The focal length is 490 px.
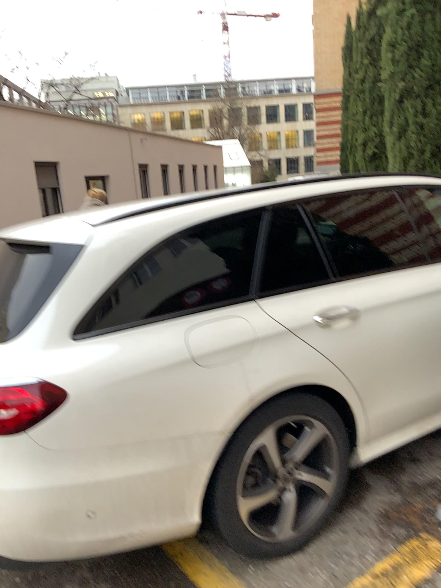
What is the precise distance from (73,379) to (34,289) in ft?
1.18

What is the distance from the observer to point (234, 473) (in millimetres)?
1758

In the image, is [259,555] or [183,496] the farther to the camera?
[259,555]

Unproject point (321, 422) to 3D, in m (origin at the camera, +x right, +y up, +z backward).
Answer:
(0.41, -0.54, -1.96)

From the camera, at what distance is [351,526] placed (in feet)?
6.74

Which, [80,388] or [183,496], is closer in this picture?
[80,388]

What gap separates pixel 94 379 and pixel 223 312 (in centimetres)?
52

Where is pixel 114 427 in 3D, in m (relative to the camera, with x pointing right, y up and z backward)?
(-0.33, -0.44, -1.55)

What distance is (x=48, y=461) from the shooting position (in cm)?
148

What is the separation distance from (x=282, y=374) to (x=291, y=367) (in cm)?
5

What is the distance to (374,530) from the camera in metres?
2.02

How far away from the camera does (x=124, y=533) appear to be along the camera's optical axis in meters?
1.61

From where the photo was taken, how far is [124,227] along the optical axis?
181cm

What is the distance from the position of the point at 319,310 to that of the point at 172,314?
604mm

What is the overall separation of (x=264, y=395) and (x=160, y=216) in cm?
78

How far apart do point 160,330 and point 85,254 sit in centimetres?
38

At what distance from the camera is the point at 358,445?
6.93 feet

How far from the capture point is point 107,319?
1672 mm

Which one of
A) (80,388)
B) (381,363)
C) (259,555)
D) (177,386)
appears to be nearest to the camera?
(80,388)

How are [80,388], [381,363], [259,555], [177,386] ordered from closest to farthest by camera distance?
[80,388] → [177,386] → [259,555] → [381,363]

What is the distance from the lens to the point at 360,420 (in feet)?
6.80

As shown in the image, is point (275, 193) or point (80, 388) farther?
point (275, 193)

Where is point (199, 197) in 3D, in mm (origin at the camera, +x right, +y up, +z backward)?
(-79, 360, -1951)
